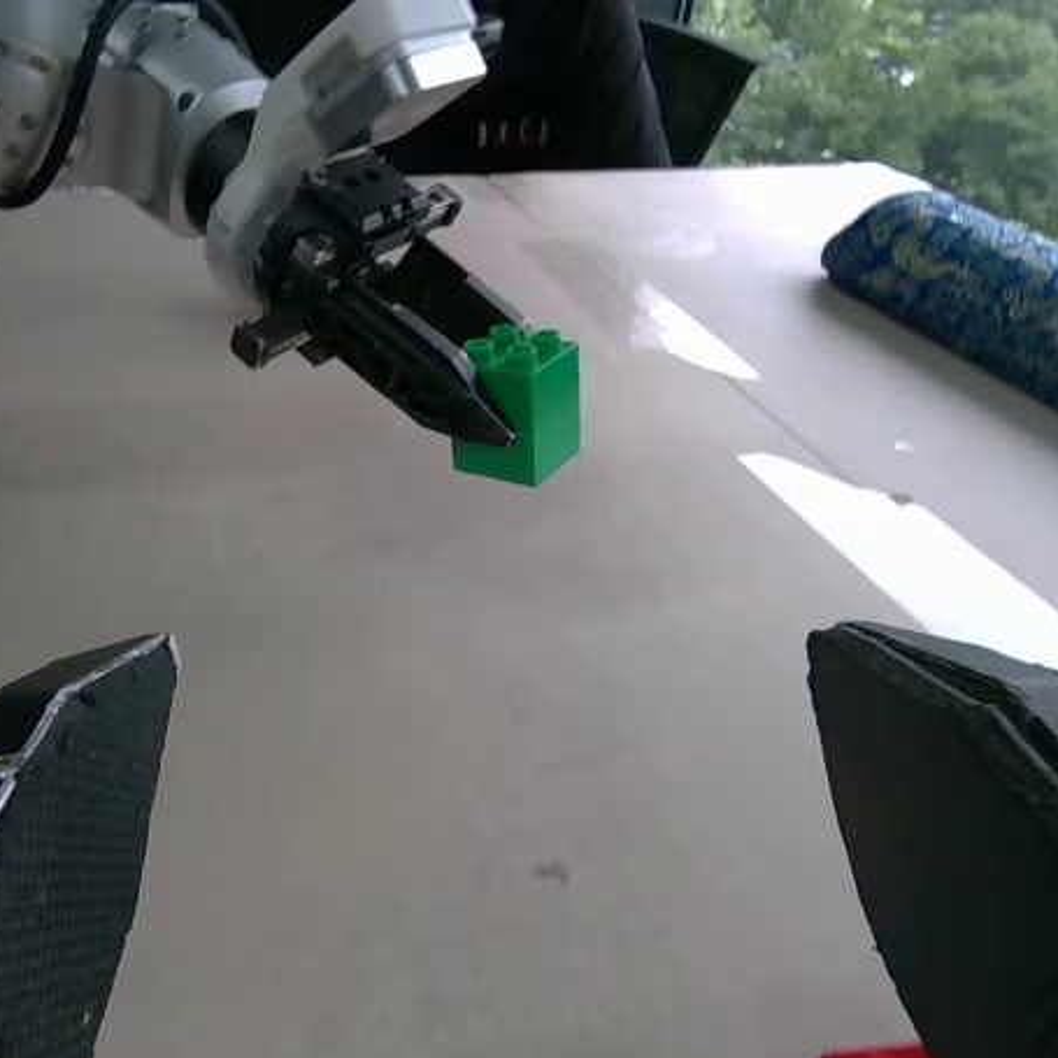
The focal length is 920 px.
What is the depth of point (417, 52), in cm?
24.9
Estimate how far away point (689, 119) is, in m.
0.909
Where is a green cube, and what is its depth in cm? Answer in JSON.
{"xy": [531, 377], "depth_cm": 27.8}
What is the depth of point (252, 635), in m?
0.299
